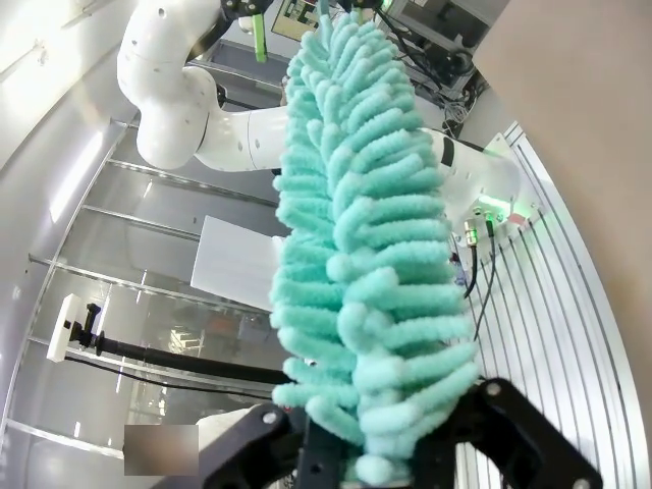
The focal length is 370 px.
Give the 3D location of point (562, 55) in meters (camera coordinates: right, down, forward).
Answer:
(0.356, -0.293, 0.404)

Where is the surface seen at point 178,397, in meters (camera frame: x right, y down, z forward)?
(-0.959, 0.965, 2.278)

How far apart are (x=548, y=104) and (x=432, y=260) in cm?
50.7

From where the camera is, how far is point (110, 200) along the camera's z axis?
2.765 metres

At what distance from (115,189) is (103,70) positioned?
3.370ft

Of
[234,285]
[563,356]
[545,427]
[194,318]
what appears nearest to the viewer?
[545,427]

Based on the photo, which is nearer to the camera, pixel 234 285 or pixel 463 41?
pixel 234 285

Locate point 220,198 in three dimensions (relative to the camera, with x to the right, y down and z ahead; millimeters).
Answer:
(-924, -535, 3344)

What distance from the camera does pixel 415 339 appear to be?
0.090 meters

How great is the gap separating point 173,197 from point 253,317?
4.236 feet

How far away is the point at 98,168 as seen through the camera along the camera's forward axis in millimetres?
2780

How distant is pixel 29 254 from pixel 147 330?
1075mm

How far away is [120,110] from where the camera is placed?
9.738 feet

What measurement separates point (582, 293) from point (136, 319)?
2.620 meters

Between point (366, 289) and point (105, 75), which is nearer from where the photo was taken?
point (366, 289)

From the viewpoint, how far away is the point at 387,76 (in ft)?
0.384

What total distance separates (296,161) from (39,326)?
268.3 centimetres

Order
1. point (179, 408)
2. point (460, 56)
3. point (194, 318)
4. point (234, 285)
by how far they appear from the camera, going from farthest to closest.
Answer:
point (194, 318)
point (179, 408)
point (460, 56)
point (234, 285)

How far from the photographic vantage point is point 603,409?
0.309 metres

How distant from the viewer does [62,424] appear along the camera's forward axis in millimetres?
1784

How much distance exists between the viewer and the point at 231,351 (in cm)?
262.3

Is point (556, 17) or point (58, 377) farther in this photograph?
point (58, 377)

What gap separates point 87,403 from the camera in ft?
6.339
